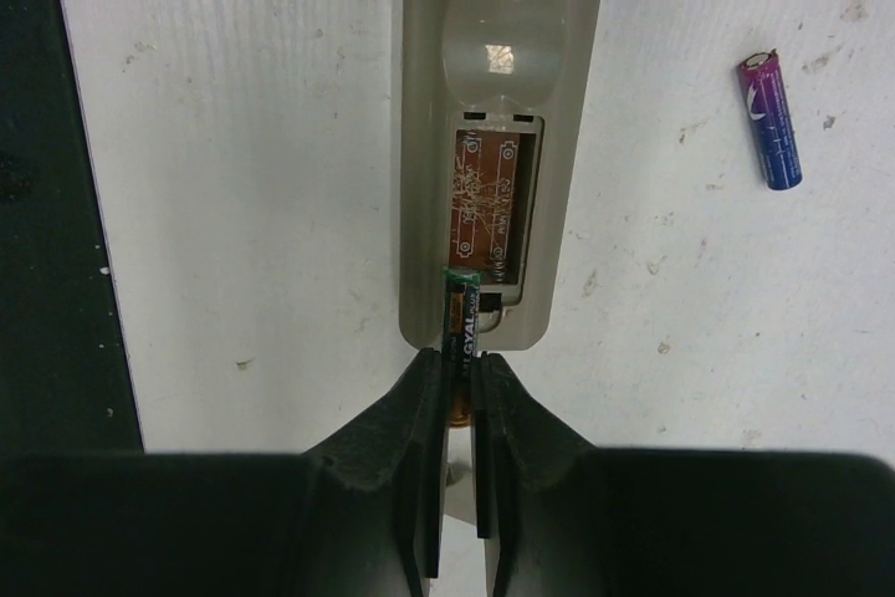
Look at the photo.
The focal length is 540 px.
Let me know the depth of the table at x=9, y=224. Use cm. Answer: Roughly 16 cm from the viewpoint.
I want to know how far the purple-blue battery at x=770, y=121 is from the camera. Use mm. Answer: About 161 mm.
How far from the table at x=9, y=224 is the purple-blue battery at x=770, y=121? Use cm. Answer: It comes to 23 cm.
